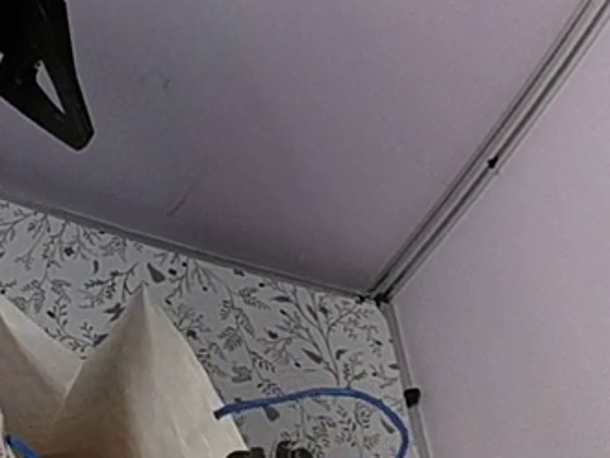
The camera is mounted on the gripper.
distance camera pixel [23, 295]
26.3 inches
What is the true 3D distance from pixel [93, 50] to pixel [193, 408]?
18.6 inches
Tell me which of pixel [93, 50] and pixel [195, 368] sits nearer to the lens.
pixel [195, 368]
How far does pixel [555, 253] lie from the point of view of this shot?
27.9 inches
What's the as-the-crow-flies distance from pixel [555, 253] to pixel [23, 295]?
24.2 inches
